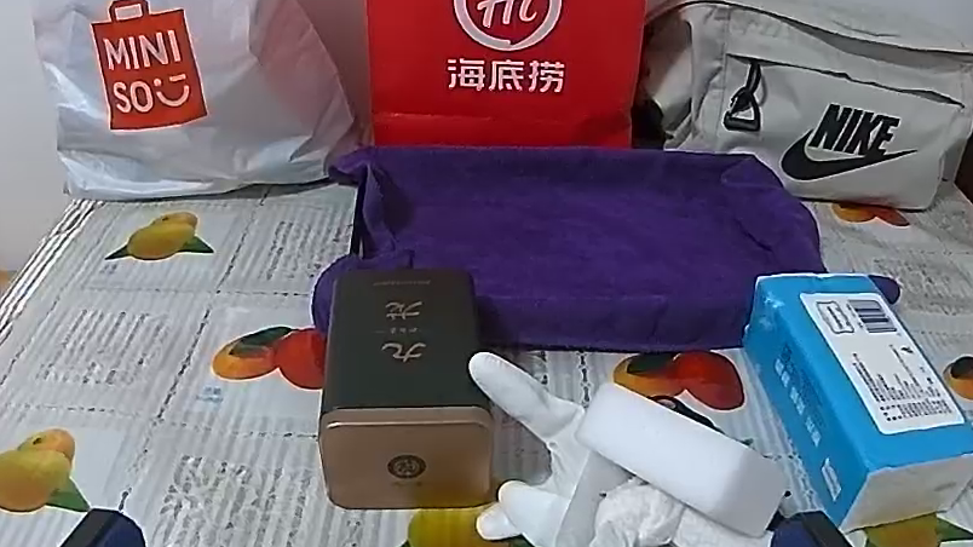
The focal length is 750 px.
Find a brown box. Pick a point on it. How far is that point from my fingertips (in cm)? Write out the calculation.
Where the fingertips would meet: at (458, 498), depth ≈ 13.1 cm
Brown box: at (403, 391), depth ≈ 34.5 cm
Forward = object depth − fingertip depth = 34.5 − 13.1 = 21.4 cm
Right of the fingertips ≈ -2.6 cm
Down from the fingertips ≈ 0.6 cm
Total distance = √(forward² + right² + down²) = √(21.4² + (-2.6)² + 0.6²) = 21.6 cm
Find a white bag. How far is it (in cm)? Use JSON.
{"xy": [177, 10], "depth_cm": 47.4}
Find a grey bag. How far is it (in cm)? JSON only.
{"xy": [818, 94], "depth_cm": 58.3}
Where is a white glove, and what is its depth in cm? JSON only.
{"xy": [605, 476], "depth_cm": 31.6}
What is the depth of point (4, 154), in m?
0.74
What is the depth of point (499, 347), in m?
0.46
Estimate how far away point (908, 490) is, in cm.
33.3
